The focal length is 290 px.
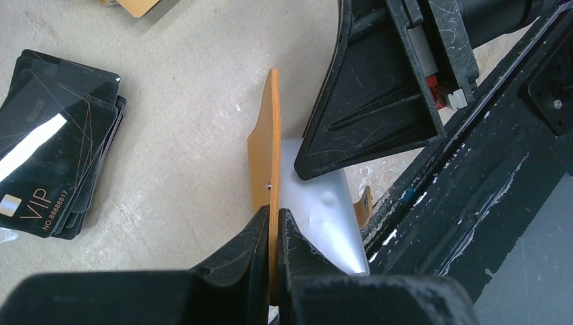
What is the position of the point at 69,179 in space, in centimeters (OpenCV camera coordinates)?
(-13.3, 0.8, 17.3)

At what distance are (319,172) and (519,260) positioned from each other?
0.852 ft

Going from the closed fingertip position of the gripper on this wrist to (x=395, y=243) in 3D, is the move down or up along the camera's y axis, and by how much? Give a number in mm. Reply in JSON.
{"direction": "down", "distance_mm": 45}

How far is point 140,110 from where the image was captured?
0.205 metres

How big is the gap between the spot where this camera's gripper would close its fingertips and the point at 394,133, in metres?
0.073

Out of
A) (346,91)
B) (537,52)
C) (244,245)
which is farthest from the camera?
(537,52)

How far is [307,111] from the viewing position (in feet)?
0.783

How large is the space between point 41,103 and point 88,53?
49 millimetres

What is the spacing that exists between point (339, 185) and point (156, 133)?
0.134 m

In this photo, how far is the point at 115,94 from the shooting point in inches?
7.18

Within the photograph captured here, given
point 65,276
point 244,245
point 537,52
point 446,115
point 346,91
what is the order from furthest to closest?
1. point 537,52
2. point 446,115
3. point 346,91
4. point 244,245
5. point 65,276

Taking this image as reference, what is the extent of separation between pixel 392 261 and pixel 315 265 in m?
0.203

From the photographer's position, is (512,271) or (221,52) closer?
(221,52)

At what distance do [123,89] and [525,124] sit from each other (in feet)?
1.219

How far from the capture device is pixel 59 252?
0.190 meters

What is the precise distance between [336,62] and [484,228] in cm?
24.1

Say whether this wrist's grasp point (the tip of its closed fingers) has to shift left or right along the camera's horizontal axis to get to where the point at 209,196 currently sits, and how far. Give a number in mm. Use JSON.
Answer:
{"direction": "left", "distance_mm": 53}

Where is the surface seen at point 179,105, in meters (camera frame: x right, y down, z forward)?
(-0.082, -0.044, 0.212)

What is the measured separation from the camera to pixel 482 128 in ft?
0.932

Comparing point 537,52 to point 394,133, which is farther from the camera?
point 537,52

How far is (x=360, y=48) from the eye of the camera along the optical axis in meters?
0.137

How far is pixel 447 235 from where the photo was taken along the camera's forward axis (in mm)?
267

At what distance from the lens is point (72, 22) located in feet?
0.639

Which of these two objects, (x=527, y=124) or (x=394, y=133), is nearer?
(x=394, y=133)

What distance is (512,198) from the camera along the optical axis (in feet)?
0.938

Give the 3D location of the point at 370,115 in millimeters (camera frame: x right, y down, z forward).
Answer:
(40, -25, 147)

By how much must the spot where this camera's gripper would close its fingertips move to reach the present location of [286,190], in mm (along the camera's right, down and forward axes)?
(5, -9, 27)
